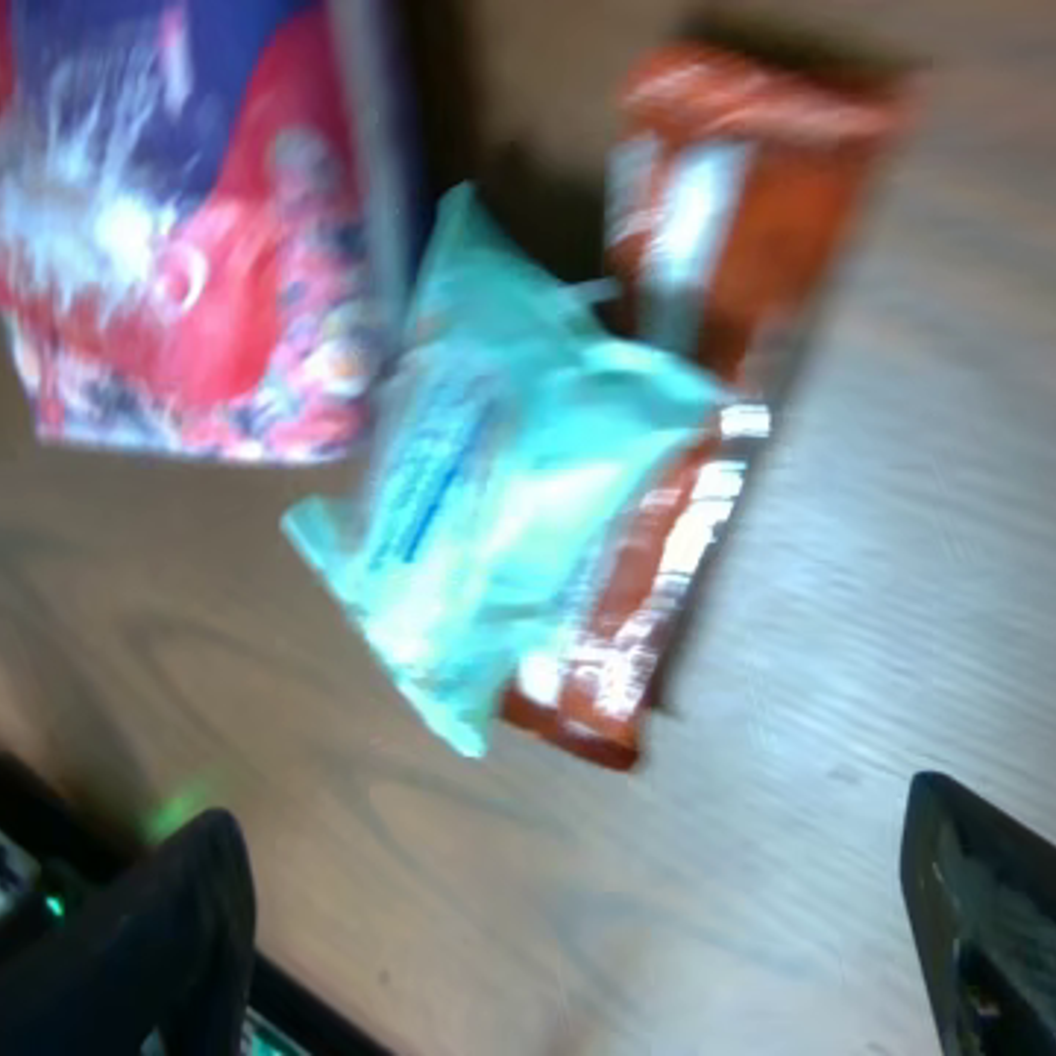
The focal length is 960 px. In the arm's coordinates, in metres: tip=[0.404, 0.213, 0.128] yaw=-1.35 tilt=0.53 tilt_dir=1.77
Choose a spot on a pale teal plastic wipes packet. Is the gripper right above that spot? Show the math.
Pale teal plastic wipes packet: at (541, 412)
Where the gripper would land: (881, 460)
Offset right in the image ≈ -0.060 m
Offset up in the image ≈ 0.013 m
Image right, in the arm's axes = (cos(yaw), sin(yaw)) = (cos(-1.35), sin(-1.35)) = (0.219, -0.976)
Image up, in the arm's axes = (-sin(yaw), cos(yaw)) = (0.976, 0.219)
Move = offset right · image right + offset up · image up = -0.060 · (0.219, -0.976) + 0.013 · (0.976, 0.219) = (0.000, 0.061) m
New position = tip + move = (0.404, 0.213) + (0.000, 0.061) = (0.404, 0.274) m
Distance to move = √(0.000² + 0.061²) = 0.061 m
Lined up (within 0.02 m)? 0.061 ≥ 0.02, so no
